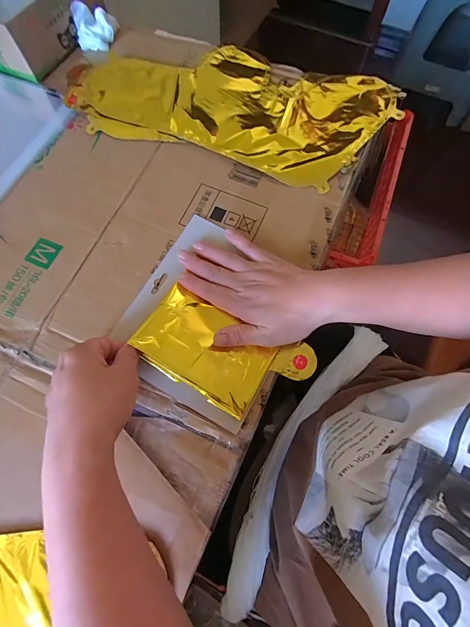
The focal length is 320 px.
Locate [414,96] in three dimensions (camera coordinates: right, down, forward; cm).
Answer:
(83.4, -101.1, 154.5)

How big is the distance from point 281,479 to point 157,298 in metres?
0.255

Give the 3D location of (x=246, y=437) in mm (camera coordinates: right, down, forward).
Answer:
(11, 121, 311)

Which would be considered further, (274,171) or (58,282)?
(274,171)

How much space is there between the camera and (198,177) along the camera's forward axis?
1.331ft

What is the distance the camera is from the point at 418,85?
4.976ft

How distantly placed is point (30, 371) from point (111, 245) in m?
0.161

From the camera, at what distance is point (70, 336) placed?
0.332 metres

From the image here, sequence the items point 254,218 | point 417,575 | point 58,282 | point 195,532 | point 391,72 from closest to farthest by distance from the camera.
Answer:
1. point 417,575
2. point 195,532
3. point 58,282
4. point 254,218
5. point 391,72

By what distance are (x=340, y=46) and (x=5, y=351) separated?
6.465 ft

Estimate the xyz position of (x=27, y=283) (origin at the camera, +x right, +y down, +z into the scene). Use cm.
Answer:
(-23.3, -3.4, 35.6)

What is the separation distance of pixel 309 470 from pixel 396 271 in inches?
9.72

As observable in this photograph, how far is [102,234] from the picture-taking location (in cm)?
37.7

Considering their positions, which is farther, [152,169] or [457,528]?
[152,169]

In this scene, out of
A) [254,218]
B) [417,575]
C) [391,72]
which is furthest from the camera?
[391,72]

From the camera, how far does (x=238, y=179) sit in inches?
16.16

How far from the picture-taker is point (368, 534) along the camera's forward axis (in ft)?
0.669

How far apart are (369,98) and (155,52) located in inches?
13.37

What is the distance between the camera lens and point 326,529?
282 mm

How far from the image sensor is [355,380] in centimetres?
49.0

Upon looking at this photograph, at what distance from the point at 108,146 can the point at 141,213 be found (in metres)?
0.119

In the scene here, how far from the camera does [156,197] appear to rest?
39.7 cm

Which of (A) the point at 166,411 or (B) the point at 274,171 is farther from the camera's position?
(B) the point at 274,171
